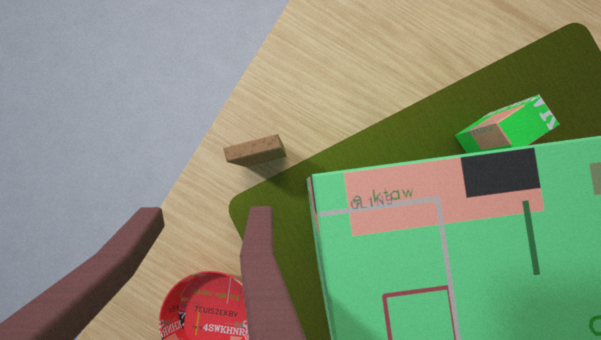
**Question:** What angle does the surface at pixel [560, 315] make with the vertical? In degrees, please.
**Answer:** 90

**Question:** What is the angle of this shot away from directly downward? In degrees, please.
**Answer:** 2

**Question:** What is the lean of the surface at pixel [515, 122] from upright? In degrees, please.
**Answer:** 90

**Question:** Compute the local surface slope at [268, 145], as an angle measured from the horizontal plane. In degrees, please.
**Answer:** 1

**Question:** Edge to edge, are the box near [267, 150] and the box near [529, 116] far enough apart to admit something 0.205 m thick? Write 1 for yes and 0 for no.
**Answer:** 0

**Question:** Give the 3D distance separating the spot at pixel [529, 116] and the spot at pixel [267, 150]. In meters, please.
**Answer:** 0.168

